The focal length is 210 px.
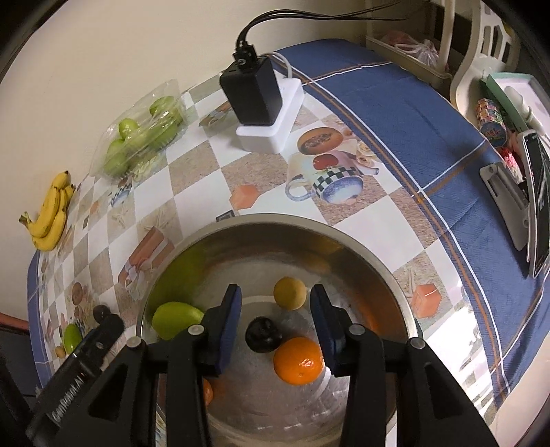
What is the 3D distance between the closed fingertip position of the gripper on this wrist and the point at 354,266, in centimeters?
6.1

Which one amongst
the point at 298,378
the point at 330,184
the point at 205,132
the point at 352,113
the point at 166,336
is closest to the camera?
the point at 298,378

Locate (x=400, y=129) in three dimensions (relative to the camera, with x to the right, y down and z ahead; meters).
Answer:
(0.153, -0.129, 0.197)

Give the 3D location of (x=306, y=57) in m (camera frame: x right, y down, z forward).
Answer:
(0.061, -0.336, 0.287)

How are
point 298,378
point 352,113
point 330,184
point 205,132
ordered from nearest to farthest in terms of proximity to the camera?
1. point 298,378
2. point 330,184
3. point 352,113
4. point 205,132

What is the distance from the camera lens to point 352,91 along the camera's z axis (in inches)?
9.14

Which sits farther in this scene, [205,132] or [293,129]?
[205,132]

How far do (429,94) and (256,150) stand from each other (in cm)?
29.6

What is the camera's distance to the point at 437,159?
6.94 inches

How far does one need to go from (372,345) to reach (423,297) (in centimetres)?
12.0

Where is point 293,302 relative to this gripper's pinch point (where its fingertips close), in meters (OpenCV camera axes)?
(0.014, 0.013, 0.023)

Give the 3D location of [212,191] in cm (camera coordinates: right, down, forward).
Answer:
(-6.8, -5.0, 22.3)

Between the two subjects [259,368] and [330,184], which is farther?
[330,184]

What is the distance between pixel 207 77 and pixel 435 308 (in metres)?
0.51

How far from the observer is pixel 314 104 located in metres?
0.24

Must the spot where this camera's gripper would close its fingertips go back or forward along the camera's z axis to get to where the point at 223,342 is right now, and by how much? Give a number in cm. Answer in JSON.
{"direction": "back", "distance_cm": 5.5}

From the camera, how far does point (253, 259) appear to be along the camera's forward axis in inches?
7.18

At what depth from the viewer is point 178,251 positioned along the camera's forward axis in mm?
170

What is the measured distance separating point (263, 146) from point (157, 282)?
0.17 meters

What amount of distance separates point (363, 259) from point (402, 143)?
0.517ft

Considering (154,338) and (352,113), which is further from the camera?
(352,113)

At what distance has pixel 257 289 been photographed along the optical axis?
178 mm

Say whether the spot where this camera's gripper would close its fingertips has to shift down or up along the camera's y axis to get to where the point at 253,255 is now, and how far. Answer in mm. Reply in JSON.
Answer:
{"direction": "up", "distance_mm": 20}

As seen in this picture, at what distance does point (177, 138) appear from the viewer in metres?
0.27

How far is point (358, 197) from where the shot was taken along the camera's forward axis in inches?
7.26

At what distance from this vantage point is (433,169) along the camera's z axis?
174mm

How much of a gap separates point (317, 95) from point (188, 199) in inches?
8.71
